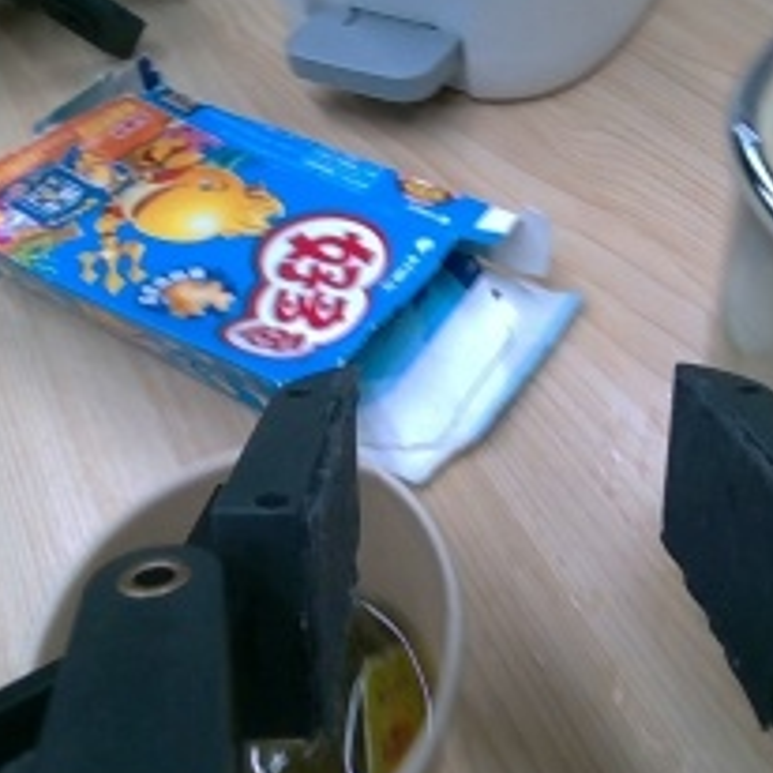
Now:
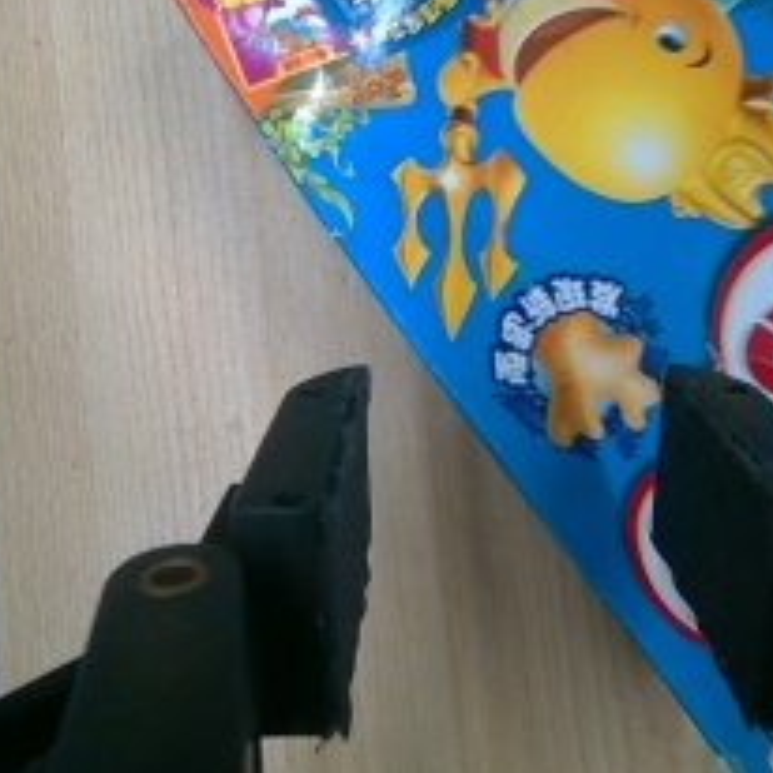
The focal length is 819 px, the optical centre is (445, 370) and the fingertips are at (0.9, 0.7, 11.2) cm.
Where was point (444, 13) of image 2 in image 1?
[93, 206]
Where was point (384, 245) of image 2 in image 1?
[75, 276]
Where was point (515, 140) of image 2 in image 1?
[137, 235]
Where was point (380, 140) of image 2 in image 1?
[69, 249]
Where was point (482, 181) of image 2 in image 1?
[123, 252]
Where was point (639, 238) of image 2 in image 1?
[209, 249]
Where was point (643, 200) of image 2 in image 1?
[207, 237]
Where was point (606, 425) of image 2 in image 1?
[206, 311]
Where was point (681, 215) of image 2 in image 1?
[228, 237]
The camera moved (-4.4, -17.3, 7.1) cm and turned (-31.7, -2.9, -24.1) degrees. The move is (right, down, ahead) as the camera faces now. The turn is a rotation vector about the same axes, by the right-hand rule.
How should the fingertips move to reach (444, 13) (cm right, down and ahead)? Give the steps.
In image 1: (93, 206)
Lens distortion: small
Corrected for the turn = (93, 206) rotated by (31.7, 2.9, 24.1) degrees = (263, -569)
Shift in y = -569 − 13 = -582 px
Pixels from centre = -569 − 370 = -939 px
Depth = (focal length × move down − pixels from centre × move ahead) ÷ shift = (819 × (-17.3) − (-939) × 7.1) ÷ (-582) = (-14168.7 − (-6666.9)) ÷ (-582) = -7501.8 ÷ (-582) = 12.9 cm
Right of the camera = (x − centre x) × depth ÷ focal length = (444 − 445) × 12.9 ÷ 819 = 0.0 cm
Down from the camera = (y − centre y) × depth ÷ focal length = (13 − 370) × 12.9 ÷ 819 = -5.6 cm
From the fingertips = (right, down, depth) − fingertips = (0.0, -5.6, 12.9) − (0.9, 0.7, 11.2) = (-0.9, -6.3, 1.7) cm
Would closing now pinch that exact spot? no
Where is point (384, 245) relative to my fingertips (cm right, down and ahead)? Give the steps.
In image 1: (75, 276)
Lens distortion: small
Corrected for the turn = (75, 276) rotated by (31.7, 2.9, 24.1) degrees = (218, -455)
Shift in y = -455 − 245 = -700 px
Pixels from centre = -455 − 370 = -825 px
Depth = (focal length × move down − pixels from centre × move ahead) ÷ shift = (819 × (-17.3) − (-825) × 7.1) ÷ (-700) = (-14168.7 − (-5857.5)) ÷ (-700) = -8311.2 ÷ (-700) = 11.9 cm
Right of the camera = (x − centre x) × depth ÷ focal length = (384 − 445) × 11.9 ÷ 819 = -0.9 cm
Down from the camera = (y − centre y) × depth ÷ focal length = (245 − 370) × 11.9 ÷ 819 = -1.8 cm
From the fingertips = (right, down, depth) − fingertips = (-0.9, -1.8, 11.9) − (0.9, 0.7, 11.2) = (-1.8, -2.5, 0.7) cm
Would closing now pinch that exact spot? no
